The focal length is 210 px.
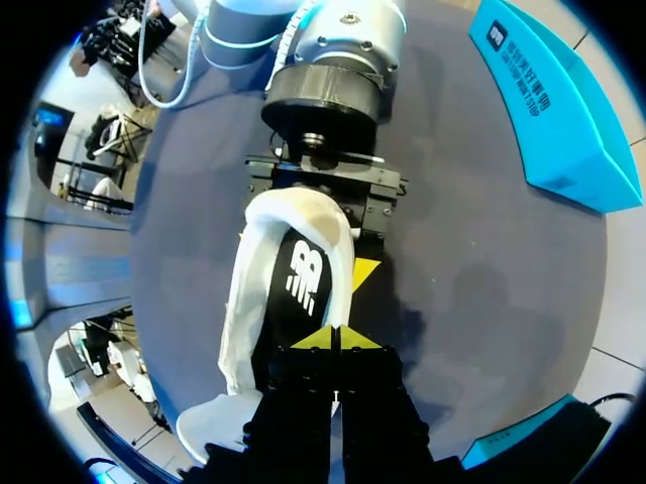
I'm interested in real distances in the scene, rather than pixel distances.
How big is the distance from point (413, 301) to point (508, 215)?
15.9 cm

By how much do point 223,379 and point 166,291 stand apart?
0.155 meters

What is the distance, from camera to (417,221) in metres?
0.206

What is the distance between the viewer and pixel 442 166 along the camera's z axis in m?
0.203

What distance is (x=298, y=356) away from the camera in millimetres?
79

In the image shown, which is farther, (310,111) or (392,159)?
(392,159)

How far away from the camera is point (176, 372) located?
0.237 meters

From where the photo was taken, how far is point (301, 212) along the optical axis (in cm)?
9.7

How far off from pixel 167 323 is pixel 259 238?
0.888 feet

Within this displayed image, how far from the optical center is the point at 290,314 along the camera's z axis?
179 millimetres

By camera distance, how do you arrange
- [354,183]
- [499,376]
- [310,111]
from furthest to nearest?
[499,376], [354,183], [310,111]

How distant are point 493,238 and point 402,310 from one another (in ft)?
0.440

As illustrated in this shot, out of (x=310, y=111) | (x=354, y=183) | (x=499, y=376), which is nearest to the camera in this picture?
(x=310, y=111)

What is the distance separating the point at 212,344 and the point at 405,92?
0.418m

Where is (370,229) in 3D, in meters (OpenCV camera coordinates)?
(0.026, -0.015, 0.165)

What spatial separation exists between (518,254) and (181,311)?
1.493ft

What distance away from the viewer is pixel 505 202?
0.634 feet

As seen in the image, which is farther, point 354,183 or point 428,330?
point 428,330

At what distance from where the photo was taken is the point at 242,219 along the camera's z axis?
0.226 metres

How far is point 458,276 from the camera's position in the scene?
0.199 meters

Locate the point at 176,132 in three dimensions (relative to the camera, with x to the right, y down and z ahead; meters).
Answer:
(-0.279, -0.200, 0.248)

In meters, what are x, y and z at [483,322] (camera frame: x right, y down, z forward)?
(0.171, 0.087, 0.194)
